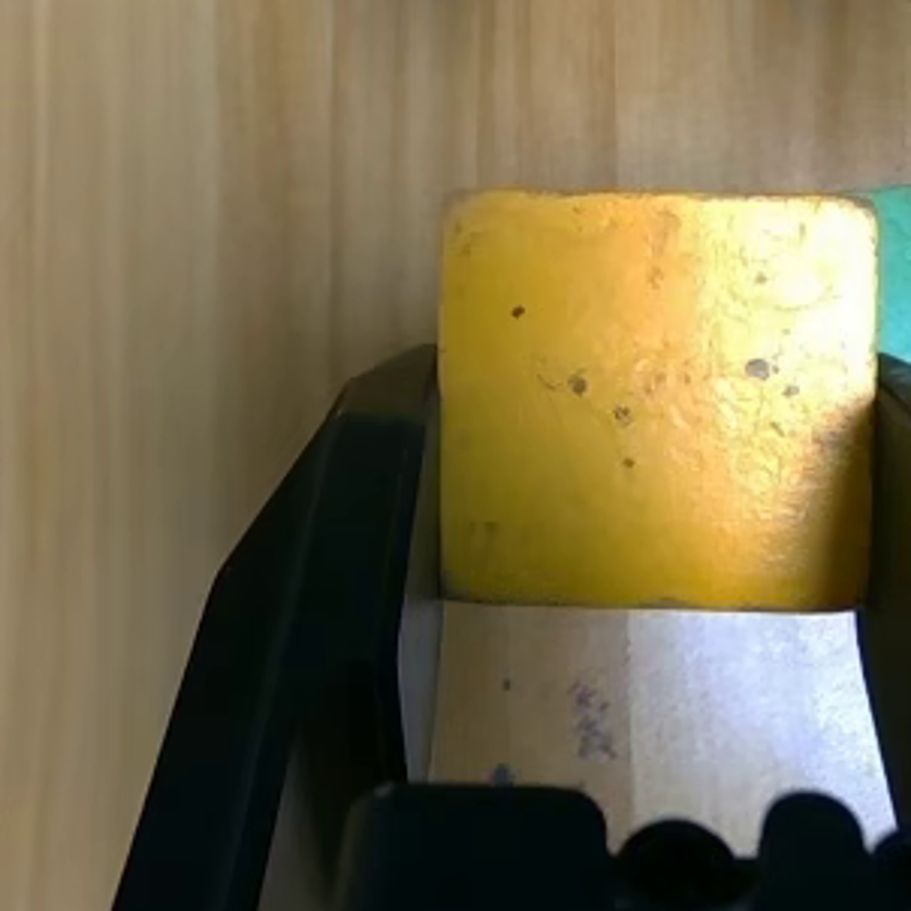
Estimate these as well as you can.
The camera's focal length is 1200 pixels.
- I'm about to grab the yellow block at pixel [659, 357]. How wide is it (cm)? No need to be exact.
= 4
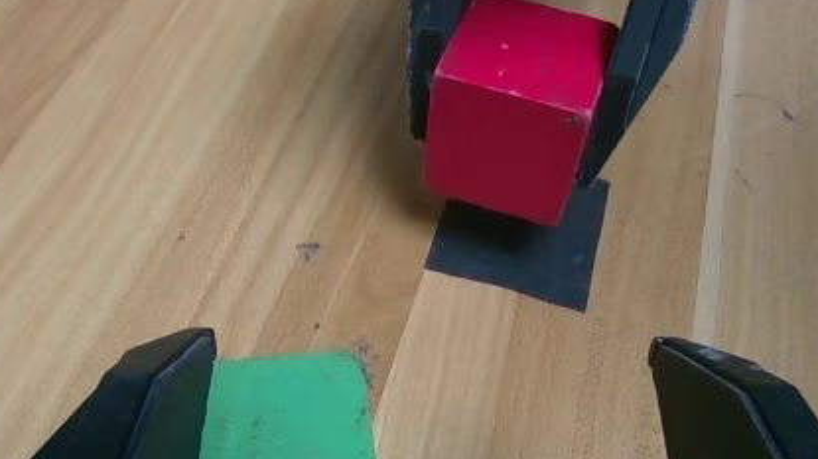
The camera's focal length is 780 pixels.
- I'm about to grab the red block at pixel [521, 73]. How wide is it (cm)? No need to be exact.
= 4
